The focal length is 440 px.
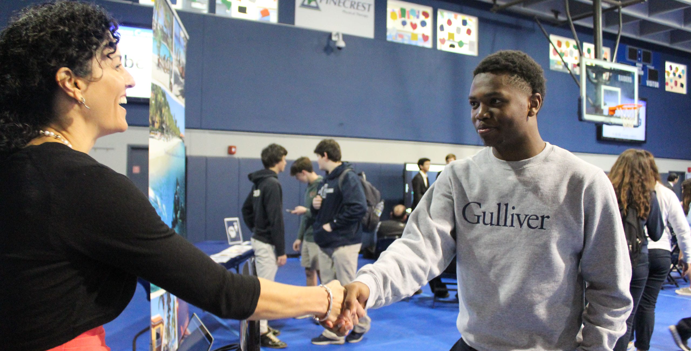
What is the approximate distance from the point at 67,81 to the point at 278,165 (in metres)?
3.49

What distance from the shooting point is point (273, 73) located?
29.0 feet

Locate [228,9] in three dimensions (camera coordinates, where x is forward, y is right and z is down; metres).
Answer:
(8.49, -2.27, -3.21)

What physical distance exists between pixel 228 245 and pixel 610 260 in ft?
15.5

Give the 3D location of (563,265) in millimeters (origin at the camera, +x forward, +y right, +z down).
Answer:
(1449, 720, 299)

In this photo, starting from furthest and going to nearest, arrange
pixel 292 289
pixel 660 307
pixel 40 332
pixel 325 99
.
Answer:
1. pixel 325 99
2. pixel 660 307
3. pixel 292 289
4. pixel 40 332

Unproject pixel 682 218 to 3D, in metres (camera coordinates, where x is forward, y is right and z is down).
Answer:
(3.72, 2.86, 0.36)

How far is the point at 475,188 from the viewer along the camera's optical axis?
5.30 feet

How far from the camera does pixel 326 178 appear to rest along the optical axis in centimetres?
460

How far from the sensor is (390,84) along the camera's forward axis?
32.2 feet

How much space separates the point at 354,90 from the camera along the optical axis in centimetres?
949

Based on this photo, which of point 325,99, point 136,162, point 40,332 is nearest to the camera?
point 40,332

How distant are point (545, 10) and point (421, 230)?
11.3 meters

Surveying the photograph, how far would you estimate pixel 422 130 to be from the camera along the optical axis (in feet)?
33.3

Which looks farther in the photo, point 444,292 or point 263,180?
point 444,292

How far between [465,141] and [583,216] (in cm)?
946

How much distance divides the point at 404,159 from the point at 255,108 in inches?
138

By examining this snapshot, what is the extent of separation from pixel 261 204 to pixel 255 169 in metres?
4.25

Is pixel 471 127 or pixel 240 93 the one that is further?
pixel 471 127

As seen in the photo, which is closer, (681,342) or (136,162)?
(681,342)

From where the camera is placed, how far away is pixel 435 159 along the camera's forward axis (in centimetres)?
1027

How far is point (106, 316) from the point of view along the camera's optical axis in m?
1.08

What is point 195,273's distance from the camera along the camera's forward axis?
3.54 ft
